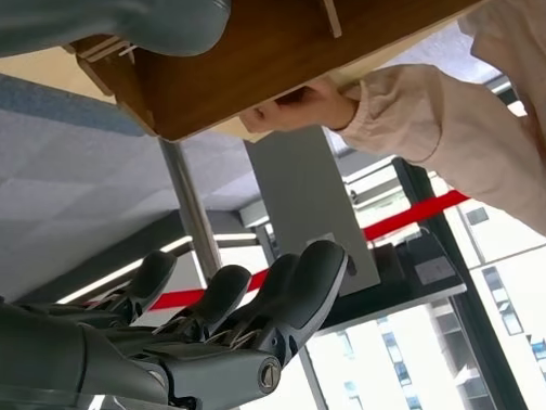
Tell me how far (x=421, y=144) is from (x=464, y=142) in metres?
0.065

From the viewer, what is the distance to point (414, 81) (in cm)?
61.9

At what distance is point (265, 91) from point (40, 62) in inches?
8.39

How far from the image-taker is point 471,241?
11.395 ft

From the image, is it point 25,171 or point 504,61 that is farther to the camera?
point 25,171

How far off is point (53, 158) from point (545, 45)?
1.887 meters

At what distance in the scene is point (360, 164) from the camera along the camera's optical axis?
3.528 m

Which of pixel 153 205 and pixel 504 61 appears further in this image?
pixel 153 205

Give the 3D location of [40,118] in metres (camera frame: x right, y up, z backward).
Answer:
(-0.875, 0.326, -1.695)

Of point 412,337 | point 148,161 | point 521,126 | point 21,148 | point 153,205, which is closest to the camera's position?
point 521,126

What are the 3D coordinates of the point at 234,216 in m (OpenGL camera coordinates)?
(-0.330, -0.098, -3.920)

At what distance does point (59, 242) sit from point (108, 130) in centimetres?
142.3

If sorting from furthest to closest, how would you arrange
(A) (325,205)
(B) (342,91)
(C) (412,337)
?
(C) (412,337)
(A) (325,205)
(B) (342,91)

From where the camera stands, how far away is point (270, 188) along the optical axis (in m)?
1.168

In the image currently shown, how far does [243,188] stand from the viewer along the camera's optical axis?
3377 mm

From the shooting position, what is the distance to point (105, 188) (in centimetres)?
249.7

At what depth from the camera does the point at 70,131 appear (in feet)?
6.079

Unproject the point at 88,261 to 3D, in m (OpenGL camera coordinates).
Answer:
(-1.505, -0.462, -3.656)

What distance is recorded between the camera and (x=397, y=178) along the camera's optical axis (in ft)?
12.663

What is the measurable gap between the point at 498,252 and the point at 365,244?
2.710 metres

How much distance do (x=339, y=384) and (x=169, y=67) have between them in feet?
13.229

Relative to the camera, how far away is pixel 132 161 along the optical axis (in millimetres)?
2303

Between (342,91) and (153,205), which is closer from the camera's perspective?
(342,91)
